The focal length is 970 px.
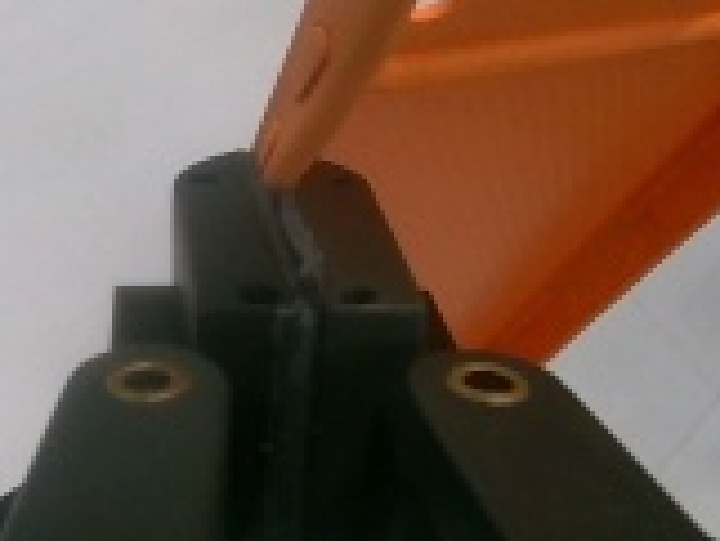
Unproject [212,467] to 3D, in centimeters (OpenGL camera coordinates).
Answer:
(-1.1, -1.4, -7.0)

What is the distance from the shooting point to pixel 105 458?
0.226 ft

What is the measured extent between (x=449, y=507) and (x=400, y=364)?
0.064ft

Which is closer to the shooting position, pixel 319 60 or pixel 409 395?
pixel 409 395

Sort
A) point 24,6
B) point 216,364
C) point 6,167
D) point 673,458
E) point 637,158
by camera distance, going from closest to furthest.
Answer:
point 216,364
point 637,158
point 6,167
point 24,6
point 673,458

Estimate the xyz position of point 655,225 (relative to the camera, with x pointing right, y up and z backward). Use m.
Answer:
(0.050, 0.007, -0.181)

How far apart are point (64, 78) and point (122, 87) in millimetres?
19

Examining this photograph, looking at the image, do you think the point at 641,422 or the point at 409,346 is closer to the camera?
the point at 409,346

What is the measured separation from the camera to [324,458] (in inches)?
3.58

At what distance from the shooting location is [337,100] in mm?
106

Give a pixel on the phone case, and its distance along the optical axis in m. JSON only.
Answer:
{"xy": [632, 73], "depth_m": 0.148}

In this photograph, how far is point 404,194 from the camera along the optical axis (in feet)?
0.494

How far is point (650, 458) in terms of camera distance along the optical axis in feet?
1.121

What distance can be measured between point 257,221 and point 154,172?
205 mm

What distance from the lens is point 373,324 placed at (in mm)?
89

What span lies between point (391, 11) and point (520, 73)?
4.3cm

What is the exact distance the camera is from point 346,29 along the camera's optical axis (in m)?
0.101

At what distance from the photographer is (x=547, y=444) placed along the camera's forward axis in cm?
7.6
